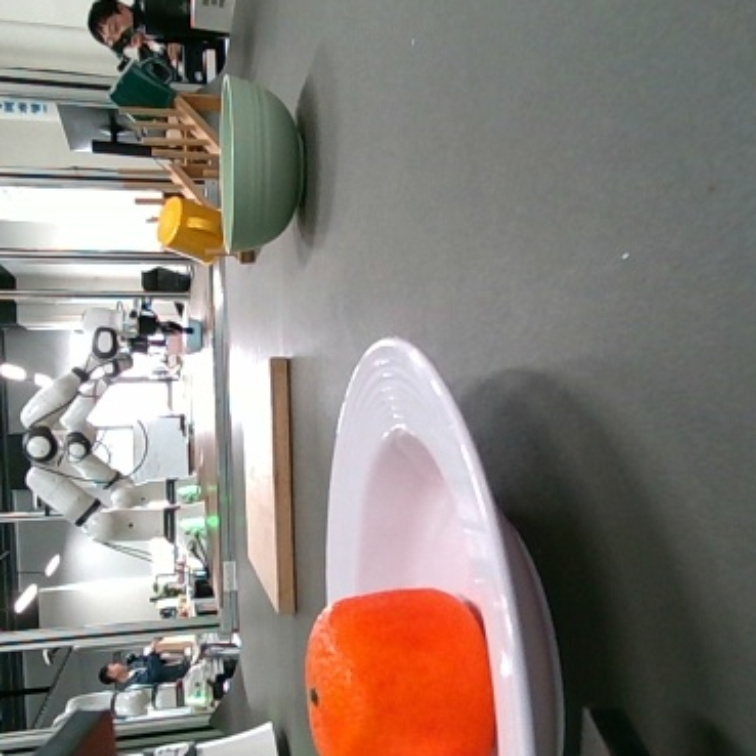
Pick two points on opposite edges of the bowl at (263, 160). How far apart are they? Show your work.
True size: about 11.4 cm
Opposite edges: (262, 87), (262, 244)
Apparent size = 244 - 87 = 157 px
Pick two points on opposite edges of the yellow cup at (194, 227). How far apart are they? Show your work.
True size: about 6.4 cm
Opposite edges: (185, 254), (203, 206)
Apparent size = sqrt((203 - 185)^2 + (254 - 206)^2) = 51 px
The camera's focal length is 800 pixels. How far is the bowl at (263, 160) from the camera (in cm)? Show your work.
Depth = focal length * true size / apparent size = 800 * 11.4 / 157 = 58.1 cm
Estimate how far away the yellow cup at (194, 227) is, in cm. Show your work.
Depth = focal length * true size / apparent size = 800 * 6.4 / 51 = 100.4 cm
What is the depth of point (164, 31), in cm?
125.6
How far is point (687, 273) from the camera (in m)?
0.16
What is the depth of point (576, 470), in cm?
20.8
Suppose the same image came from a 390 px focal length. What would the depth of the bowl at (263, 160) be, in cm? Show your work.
Depth = focal length * true size / apparent size = 390 * 11.4 / 157 = 28.3 cm
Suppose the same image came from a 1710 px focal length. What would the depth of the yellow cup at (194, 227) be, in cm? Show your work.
Depth = focal length * true size / apparent size = 1710 * 6.4 / 51 = 214.6 cm
